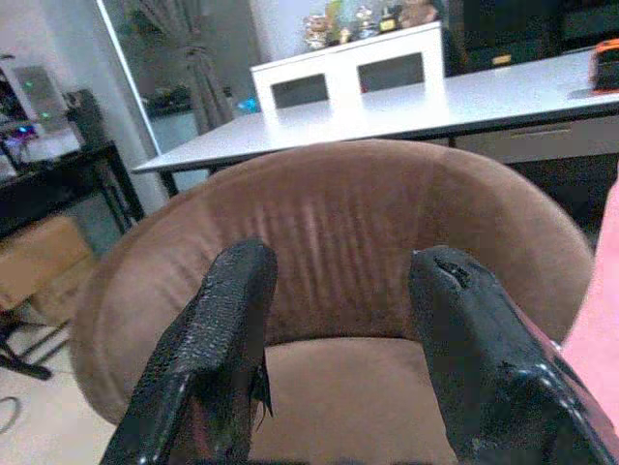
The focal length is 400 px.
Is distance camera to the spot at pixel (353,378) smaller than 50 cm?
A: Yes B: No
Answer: B
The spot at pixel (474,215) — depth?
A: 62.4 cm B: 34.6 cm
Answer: A
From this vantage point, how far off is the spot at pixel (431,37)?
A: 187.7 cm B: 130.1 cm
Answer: B
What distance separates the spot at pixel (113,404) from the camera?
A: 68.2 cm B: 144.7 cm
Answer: A
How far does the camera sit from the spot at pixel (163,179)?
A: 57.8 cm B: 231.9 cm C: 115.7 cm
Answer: C
